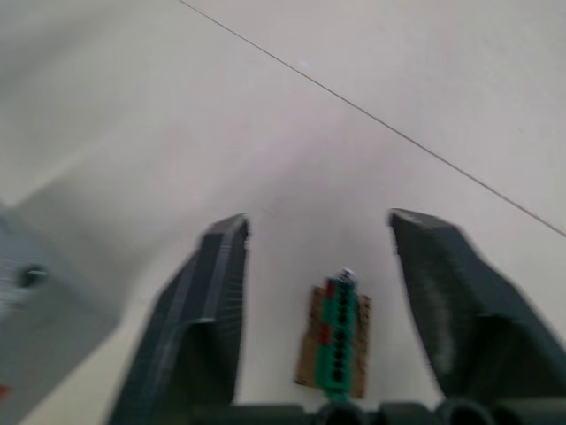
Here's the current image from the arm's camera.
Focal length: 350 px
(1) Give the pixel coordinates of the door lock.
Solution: This photo doesn't show any door lock.
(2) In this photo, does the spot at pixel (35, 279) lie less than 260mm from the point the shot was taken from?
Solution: yes
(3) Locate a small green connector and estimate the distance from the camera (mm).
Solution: (336, 342), 142mm
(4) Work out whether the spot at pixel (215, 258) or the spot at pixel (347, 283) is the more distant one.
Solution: the spot at pixel (347, 283)
